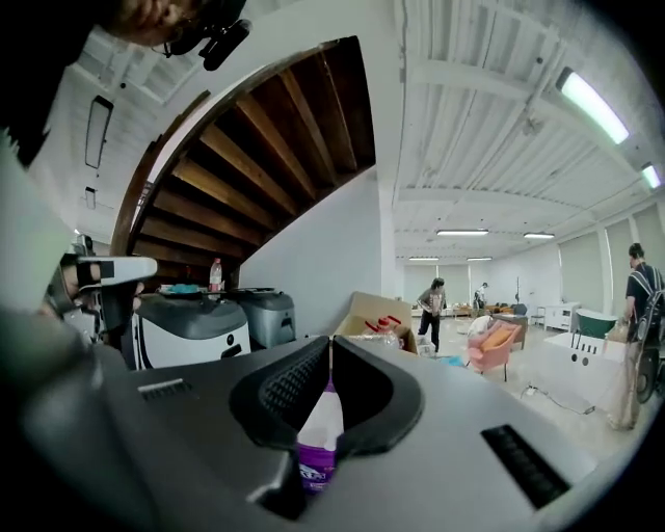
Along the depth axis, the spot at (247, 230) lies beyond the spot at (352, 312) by 0.20 meters.
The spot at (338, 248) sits 1.59 meters from the camera.
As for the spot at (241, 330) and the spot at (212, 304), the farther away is the spot at (241, 330).
